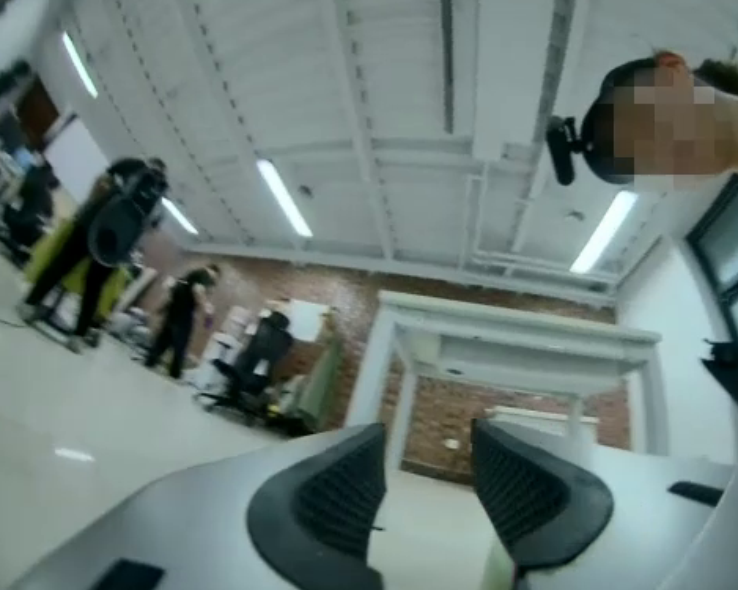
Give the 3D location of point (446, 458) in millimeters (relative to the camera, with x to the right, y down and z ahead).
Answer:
(705, 1654, 1988)

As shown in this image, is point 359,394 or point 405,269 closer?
point 359,394

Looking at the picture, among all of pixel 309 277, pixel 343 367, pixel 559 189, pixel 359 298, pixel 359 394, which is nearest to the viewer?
pixel 359 394

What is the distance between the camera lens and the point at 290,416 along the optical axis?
216.9 centimetres

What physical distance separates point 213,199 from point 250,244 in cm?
115.8

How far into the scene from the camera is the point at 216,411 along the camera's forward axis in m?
2.042

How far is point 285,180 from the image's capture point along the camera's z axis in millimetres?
3208

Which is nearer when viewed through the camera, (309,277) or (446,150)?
(446,150)

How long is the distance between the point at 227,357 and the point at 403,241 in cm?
269.3

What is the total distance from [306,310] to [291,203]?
4.462 feet

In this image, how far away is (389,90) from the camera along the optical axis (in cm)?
181.8

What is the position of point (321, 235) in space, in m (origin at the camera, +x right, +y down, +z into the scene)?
(-0.792, -0.982, 3.937)

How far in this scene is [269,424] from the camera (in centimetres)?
232.9

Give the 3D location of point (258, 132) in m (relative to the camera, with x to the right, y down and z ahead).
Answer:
(-1.463, -2.013, 2.665)

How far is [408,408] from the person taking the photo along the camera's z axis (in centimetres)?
93.6

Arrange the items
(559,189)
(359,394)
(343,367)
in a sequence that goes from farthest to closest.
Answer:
1. (343,367)
2. (559,189)
3. (359,394)

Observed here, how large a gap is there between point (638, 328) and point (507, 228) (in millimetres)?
2088

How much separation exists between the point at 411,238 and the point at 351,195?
1.021 metres

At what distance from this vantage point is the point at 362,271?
3626mm

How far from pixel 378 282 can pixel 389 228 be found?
2.544ft

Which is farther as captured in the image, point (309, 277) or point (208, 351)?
point (309, 277)

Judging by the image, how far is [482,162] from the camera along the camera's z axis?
6.750 ft

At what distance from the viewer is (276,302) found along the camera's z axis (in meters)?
3.055
